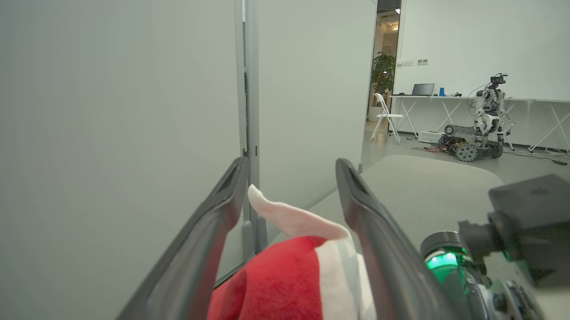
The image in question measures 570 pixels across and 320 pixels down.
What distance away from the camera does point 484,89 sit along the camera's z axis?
7.795 ft

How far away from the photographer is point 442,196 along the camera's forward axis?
67.0cm

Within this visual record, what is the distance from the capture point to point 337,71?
1077 mm

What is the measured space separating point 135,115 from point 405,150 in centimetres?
347.0

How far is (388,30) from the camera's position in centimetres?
414.8

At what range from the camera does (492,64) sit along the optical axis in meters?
2.971

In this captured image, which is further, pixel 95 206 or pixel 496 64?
pixel 496 64

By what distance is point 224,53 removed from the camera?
597 millimetres

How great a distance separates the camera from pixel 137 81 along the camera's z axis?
1.464 ft

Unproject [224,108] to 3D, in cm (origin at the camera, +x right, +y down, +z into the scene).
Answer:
(-17.4, -13.0, 62.7)

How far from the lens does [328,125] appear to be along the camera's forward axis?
111.0 cm

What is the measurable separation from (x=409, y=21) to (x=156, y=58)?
4.548 metres

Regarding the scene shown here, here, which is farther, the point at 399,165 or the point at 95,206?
the point at 399,165

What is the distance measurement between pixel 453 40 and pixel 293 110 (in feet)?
12.715

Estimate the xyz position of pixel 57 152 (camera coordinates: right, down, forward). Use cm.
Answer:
(-40.5, -0.2, 36.5)

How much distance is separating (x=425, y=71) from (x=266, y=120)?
13.204ft

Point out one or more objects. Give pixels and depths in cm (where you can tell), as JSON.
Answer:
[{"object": "table", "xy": [525, 103], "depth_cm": 280.3}, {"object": "seat", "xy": [423, 186], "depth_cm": 75.1}, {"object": "folding chair", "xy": [389, 115], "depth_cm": 372.8}, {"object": "clothing", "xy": [276, 284]}]

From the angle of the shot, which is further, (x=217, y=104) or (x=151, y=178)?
(x=217, y=104)
